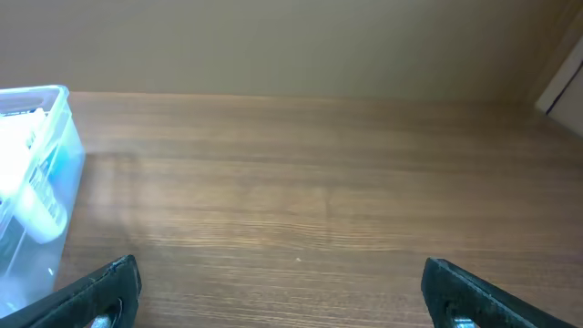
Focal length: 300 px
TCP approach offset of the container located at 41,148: 0.17 m
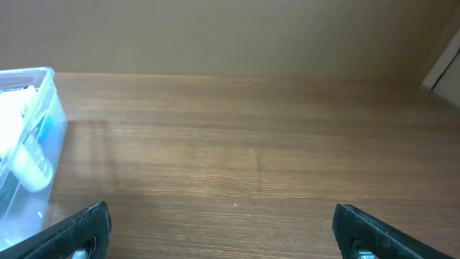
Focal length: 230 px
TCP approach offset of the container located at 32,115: 0.18 m
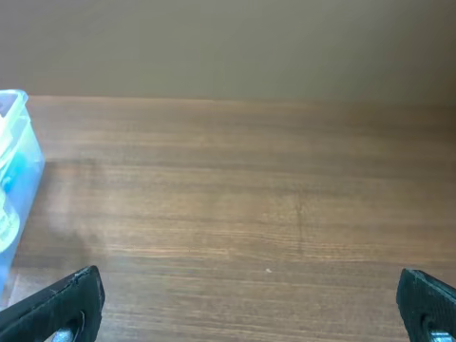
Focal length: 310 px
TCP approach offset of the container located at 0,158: 0.17 m
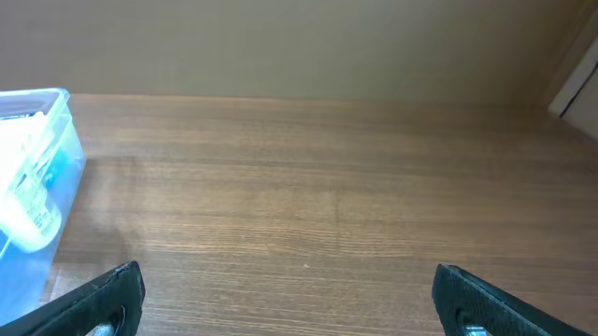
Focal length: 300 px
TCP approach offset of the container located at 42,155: 0.17 m
